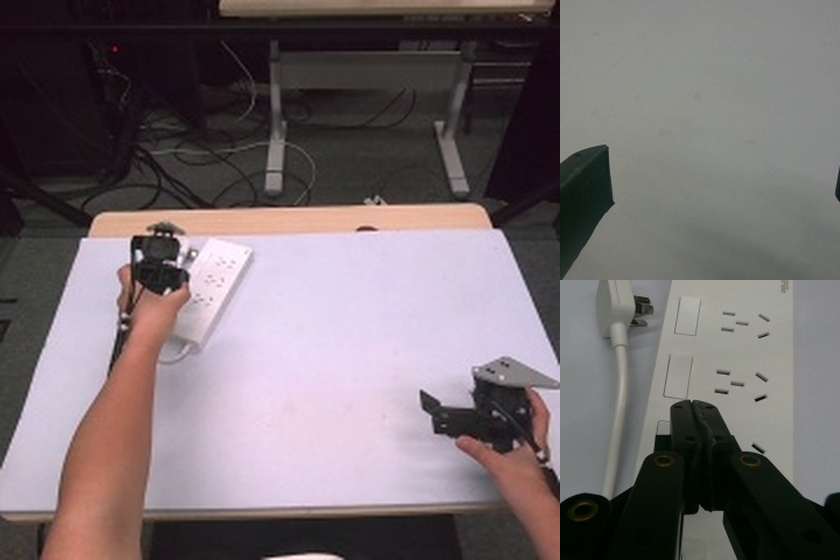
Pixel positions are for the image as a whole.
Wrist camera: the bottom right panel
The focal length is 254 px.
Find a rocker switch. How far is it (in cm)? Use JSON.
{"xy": [678, 376], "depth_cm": 15.4}
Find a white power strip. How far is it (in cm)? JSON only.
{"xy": [730, 356], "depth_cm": 16.0}
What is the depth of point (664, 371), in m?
0.155
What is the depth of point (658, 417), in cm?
14.6
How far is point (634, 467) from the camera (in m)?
0.160
